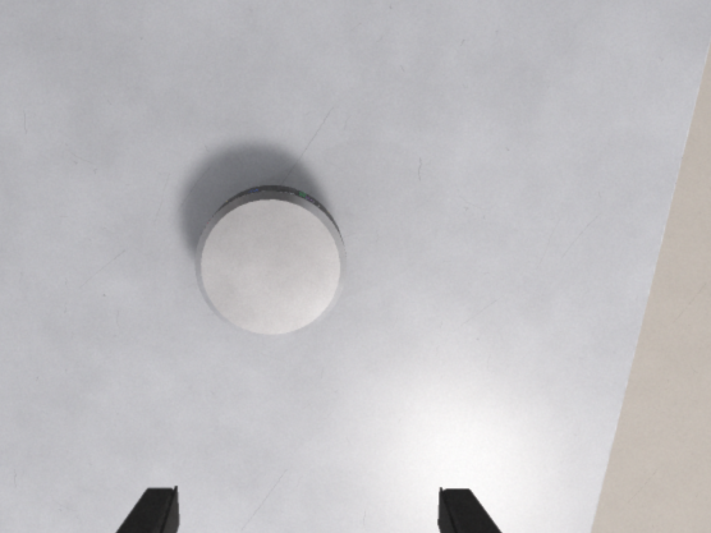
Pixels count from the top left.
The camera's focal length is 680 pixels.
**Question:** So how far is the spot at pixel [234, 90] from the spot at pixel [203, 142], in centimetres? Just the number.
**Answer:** 3.5

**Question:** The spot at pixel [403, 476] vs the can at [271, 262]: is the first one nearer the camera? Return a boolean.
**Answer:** False

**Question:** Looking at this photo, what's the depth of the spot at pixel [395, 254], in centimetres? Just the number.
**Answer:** 41.4

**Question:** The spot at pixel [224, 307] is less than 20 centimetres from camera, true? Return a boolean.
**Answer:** False

